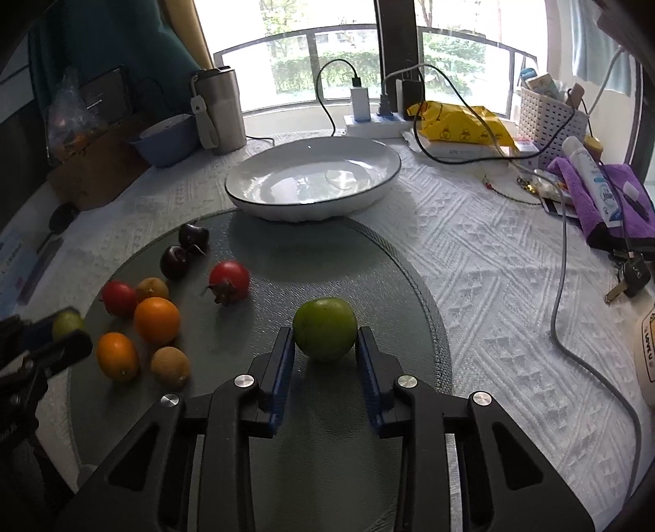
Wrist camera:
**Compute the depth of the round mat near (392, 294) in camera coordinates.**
Approximately 15.4 centimeters

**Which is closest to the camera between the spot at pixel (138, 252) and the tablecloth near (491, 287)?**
The tablecloth near (491, 287)

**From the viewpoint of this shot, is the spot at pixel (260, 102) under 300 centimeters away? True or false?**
True

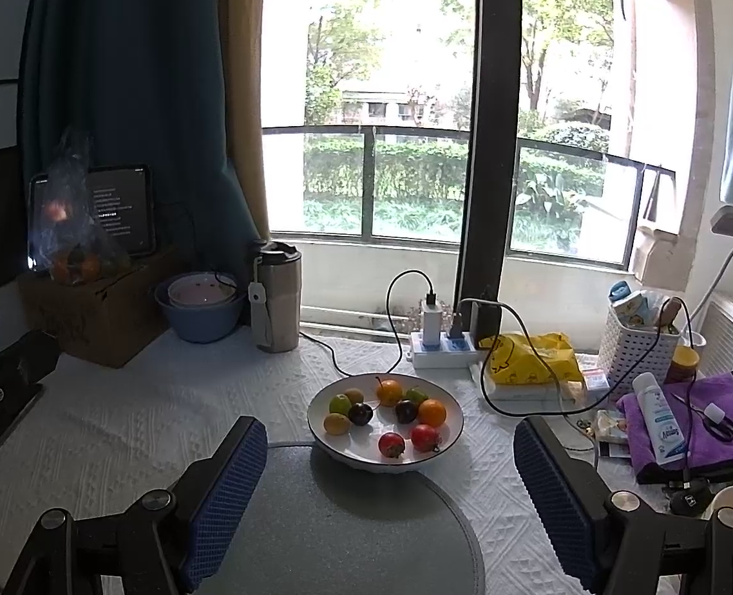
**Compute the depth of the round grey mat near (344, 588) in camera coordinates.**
Approximately 26.0 centimeters

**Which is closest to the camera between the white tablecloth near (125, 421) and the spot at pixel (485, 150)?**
The white tablecloth near (125, 421)

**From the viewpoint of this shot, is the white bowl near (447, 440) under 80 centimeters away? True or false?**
True

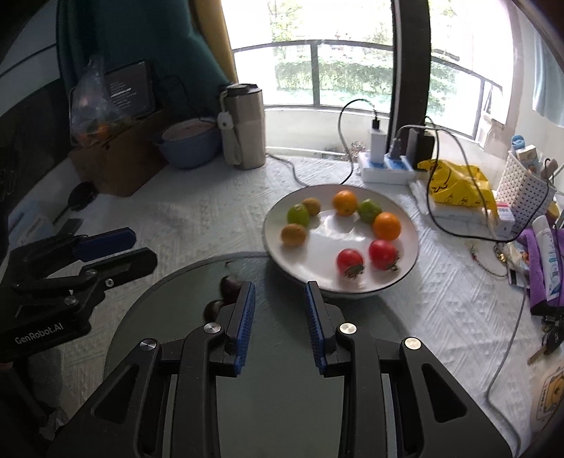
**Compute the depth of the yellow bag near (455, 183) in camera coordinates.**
Approximately 22.7 centimeters

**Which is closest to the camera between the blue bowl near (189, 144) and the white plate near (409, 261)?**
The white plate

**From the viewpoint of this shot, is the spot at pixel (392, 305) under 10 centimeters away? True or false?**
False

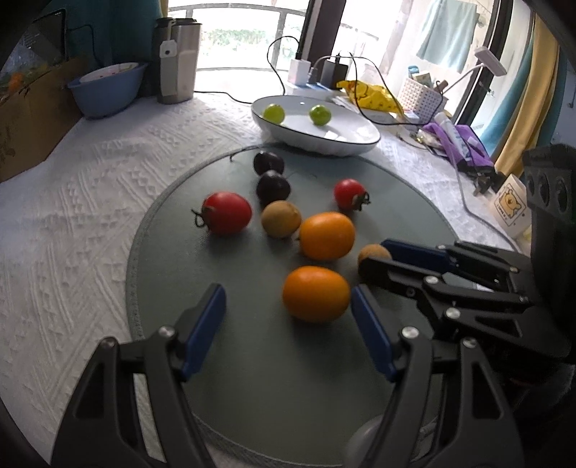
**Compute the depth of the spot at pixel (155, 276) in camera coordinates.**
Approximately 12.3 centimeters

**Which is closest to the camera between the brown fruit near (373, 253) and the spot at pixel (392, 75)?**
The brown fruit near (373, 253)

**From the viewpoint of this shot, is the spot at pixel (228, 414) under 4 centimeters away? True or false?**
False

